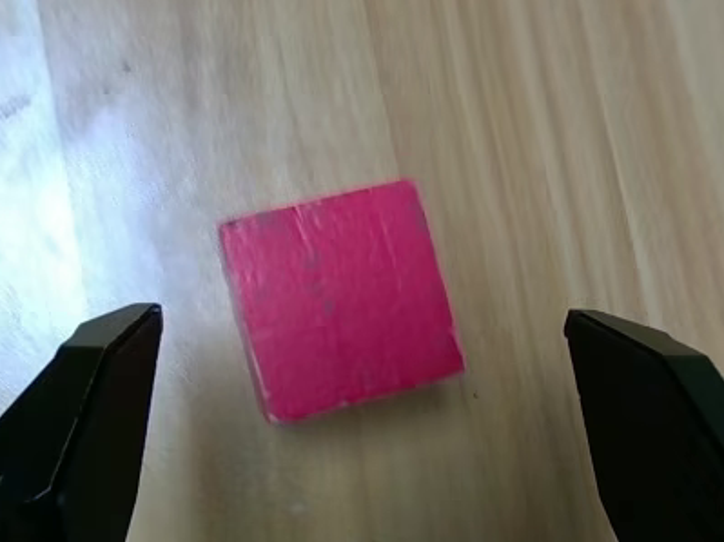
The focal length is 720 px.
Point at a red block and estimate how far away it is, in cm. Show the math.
Pixel: (340, 296)
Endpoints: (316, 200), (367, 399)
Size in pixels = √((367 − 316)² + (399 − 200)²) = 205 px
Real size ≈ 3.9 cm
Depth = focal length × real size ÷ size in pixels = 720 × 3.9 ÷ 205 = 13.7 cm
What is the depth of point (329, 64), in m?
0.182
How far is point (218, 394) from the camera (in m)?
0.169
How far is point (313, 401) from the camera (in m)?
0.136
